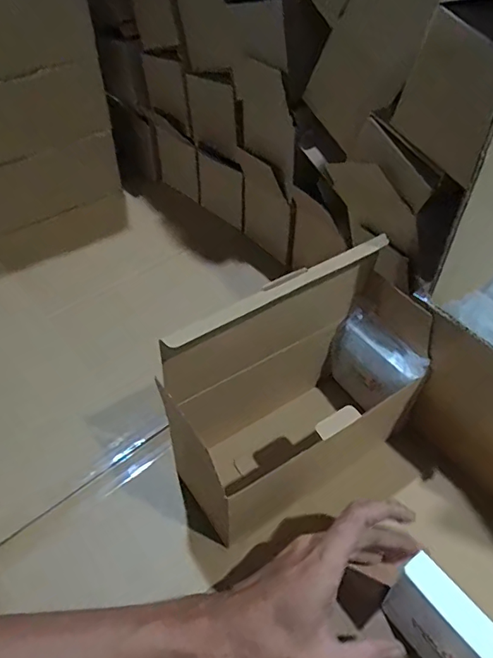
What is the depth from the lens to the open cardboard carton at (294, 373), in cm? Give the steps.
Opposite edges: (176, 462), (431, 315)
Actual size parallel to the image plane ≈ 25.0 cm
Size in the image = √((431 - 176)² + (462 - 315)²) = 294 px
Focal length ≈ 490 px
Distance = focal length · actual size / size in the image = 490 · 25.0 / 294 = 41.7 cm
